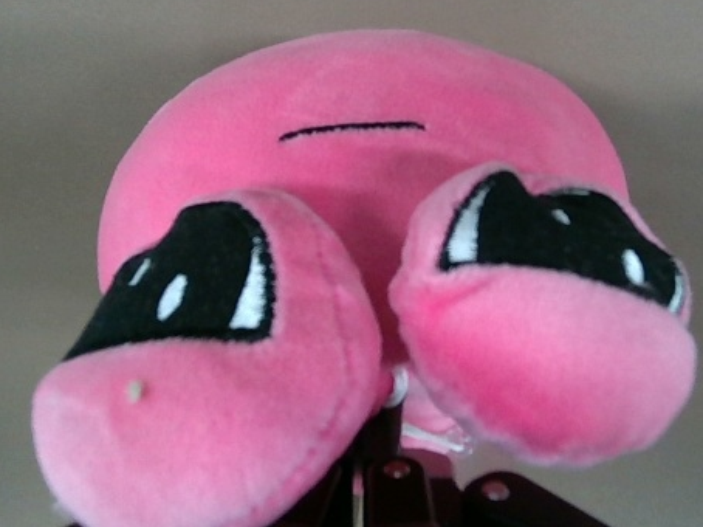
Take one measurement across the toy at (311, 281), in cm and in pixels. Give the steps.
True size ≈ 12.4 cm
Endpoints: (81, 335), (632, 208)
Size in pixels = √((632 - 81)² + (335 - 208)²) = 565 px
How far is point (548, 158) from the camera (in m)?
0.186
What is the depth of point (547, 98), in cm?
24.6
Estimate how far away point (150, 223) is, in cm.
17.8
